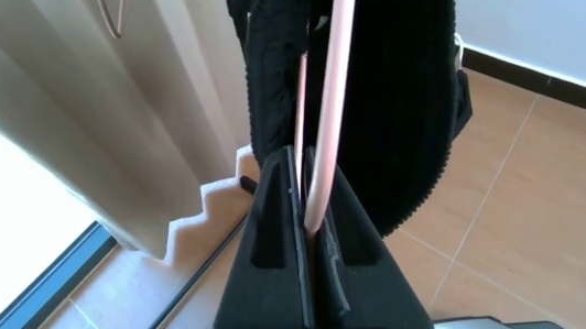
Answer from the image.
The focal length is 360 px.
range the surface at 573,267 to the surface at 538,11 ... 0.82 metres.
range the surface at 170,50 to the surface at 522,39 ... 1.22 metres.
range the surface at 531,88 to the surface at 583,253 ... 0.64 metres.
closer to viewer the surface at 538,11 vs the surface at 573,267 ... The surface at 573,267.
the surface at 170,50 depth (from camera) ... 0.80 metres.
